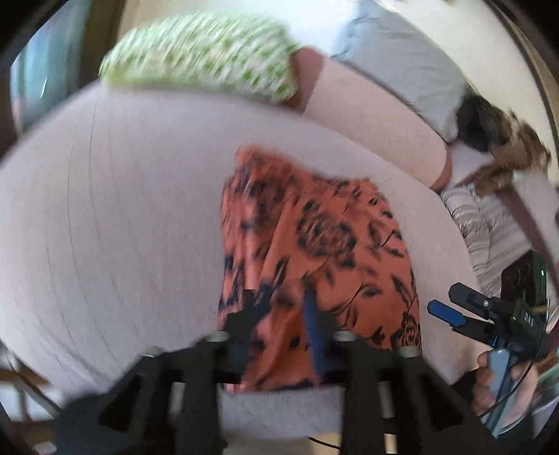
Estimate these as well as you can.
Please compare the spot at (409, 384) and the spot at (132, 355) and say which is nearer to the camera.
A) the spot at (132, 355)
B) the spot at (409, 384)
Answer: B) the spot at (409, 384)
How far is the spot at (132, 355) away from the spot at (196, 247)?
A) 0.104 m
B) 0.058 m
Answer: A) 0.104 m
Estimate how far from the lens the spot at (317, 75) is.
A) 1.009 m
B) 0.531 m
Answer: B) 0.531 m
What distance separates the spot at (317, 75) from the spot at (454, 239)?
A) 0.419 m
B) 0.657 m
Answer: B) 0.657 m
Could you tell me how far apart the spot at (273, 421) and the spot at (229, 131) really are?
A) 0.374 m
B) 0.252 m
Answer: A) 0.374 m
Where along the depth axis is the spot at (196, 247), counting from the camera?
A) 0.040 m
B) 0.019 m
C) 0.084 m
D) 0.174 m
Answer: D) 0.174 m
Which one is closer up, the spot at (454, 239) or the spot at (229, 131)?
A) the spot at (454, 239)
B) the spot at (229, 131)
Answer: B) the spot at (229, 131)
